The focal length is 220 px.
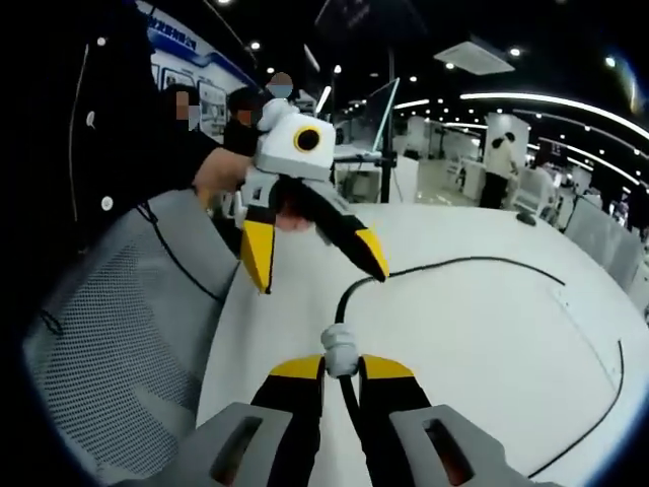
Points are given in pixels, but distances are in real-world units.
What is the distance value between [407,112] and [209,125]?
475.8 cm

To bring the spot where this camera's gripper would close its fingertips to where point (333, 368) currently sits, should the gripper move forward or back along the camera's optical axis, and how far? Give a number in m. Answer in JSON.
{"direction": "back", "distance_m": 0.024}

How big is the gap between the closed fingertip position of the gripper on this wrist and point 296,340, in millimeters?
113

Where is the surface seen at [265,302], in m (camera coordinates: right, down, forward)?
(-0.091, 0.068, 0.273)

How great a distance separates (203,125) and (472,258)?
10.205 feet

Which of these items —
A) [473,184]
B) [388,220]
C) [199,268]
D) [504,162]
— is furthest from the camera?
[473,184]

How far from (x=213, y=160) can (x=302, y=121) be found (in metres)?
0.180

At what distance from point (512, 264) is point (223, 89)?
3762 millimetres

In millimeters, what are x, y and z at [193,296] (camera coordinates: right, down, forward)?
(-184, 59, 235)

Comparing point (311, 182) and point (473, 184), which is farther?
point (473, 184)

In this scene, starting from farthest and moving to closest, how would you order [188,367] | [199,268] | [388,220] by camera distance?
[388,220]
[199,268]
[188,367]

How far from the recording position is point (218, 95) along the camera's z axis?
7.153ft

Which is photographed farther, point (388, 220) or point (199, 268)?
point (388, 220)

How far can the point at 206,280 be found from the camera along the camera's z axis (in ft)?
0.885

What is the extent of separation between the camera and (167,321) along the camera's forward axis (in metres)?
0.182

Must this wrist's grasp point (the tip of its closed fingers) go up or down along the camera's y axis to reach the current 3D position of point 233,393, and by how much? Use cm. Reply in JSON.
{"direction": "down", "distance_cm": 7.5}

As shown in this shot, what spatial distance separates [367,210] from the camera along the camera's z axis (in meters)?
0.578

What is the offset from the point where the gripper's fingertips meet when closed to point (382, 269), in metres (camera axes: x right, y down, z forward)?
(0.036, -0.048, 0.045)

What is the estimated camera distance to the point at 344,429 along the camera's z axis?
13.6 centimetres

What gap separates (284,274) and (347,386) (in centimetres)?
24.8

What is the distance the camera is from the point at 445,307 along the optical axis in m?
0.260

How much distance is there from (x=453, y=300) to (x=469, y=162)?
157.82 inches

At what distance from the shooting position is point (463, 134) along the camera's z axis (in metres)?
4.199

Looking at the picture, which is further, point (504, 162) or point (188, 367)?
point (504, 162)

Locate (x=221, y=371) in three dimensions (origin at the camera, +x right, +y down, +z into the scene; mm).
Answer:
(-116, 125, 176)

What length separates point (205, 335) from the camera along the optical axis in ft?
0.739

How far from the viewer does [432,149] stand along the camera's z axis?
475.7 centimetres
